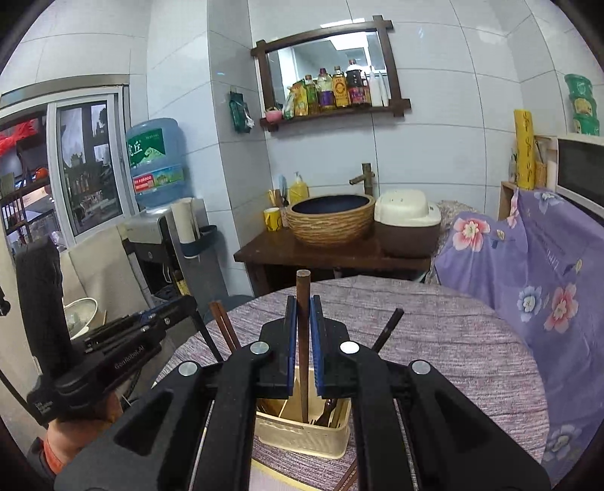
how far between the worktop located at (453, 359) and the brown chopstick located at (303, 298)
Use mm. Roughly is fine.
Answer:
Best guess: 398 mm.
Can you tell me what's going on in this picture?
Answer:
A black gripper holds a brown stick upright over a cream container on a round table with a wood-look cover, in a white-tiled room with a basin, a mirror and a water dispenser.
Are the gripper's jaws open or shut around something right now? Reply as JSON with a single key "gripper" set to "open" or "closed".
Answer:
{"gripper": "closed"}
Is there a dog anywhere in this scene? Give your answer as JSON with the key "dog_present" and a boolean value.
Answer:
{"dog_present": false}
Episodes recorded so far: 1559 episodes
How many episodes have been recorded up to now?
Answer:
1559 episodes
